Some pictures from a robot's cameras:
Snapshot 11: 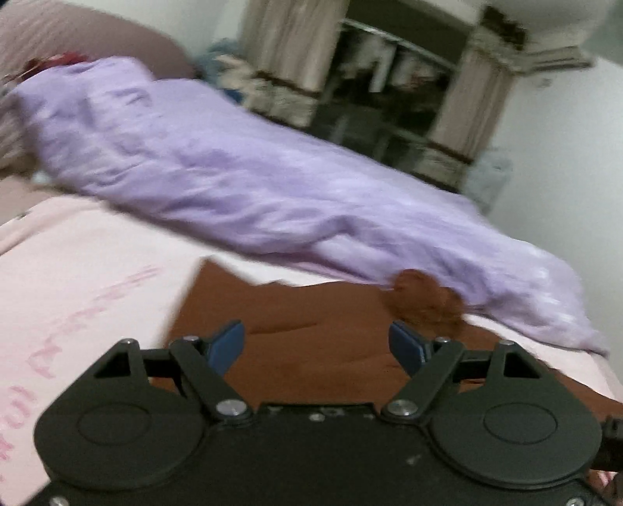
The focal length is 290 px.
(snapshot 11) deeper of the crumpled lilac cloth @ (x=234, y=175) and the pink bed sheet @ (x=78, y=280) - the crumpled lilac cloth
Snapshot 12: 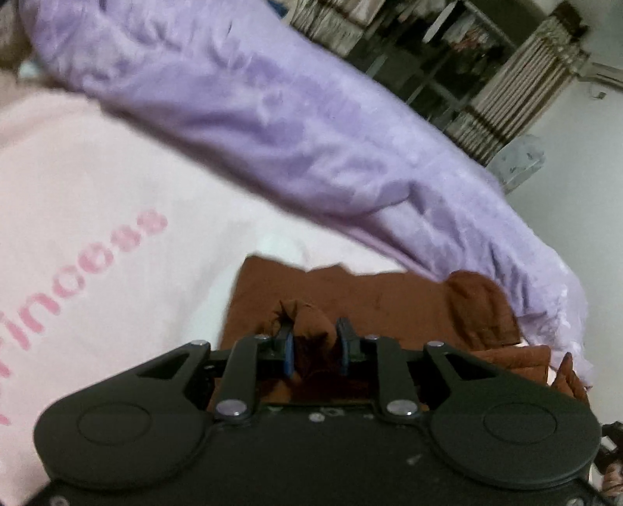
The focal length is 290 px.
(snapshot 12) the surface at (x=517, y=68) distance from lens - 157.3 cm
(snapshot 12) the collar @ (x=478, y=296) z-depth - 30.4 cm
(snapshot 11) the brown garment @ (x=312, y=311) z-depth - 32.0 cm
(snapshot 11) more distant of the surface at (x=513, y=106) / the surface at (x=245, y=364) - the surface at (x=513, y=106)
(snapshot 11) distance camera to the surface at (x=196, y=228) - 39.9 cm
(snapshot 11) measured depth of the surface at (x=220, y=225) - 40.8 cm
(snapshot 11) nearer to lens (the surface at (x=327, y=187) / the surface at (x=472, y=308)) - the surface at (x=472, y=308)
